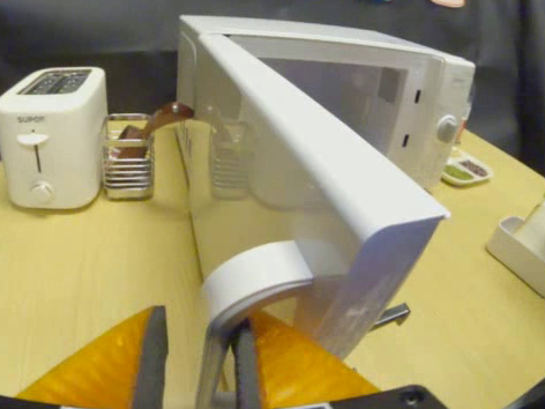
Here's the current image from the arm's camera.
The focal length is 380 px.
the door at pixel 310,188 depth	5in
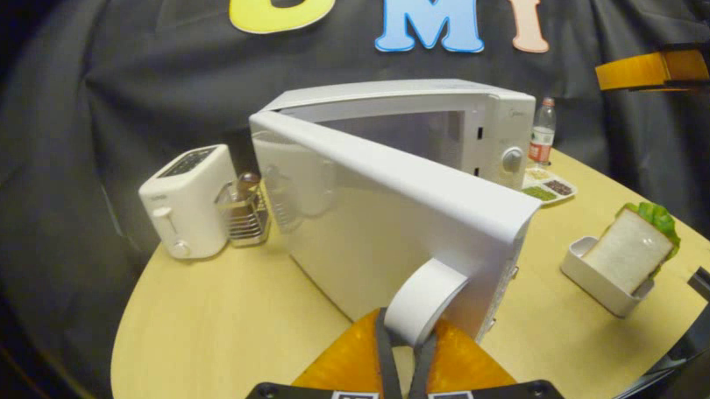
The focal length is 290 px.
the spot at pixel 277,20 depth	23in
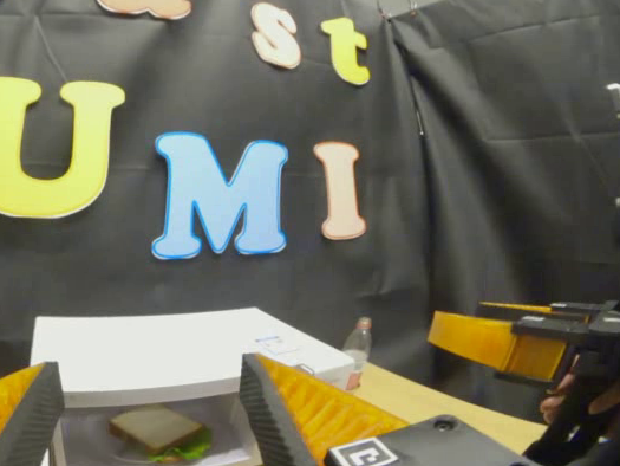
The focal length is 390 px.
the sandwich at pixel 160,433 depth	20in
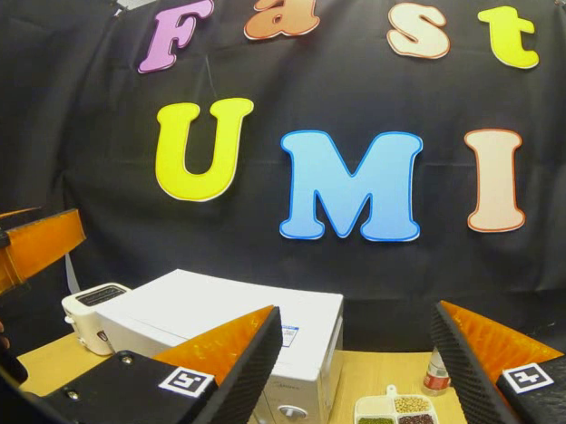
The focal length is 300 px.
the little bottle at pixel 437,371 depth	16in
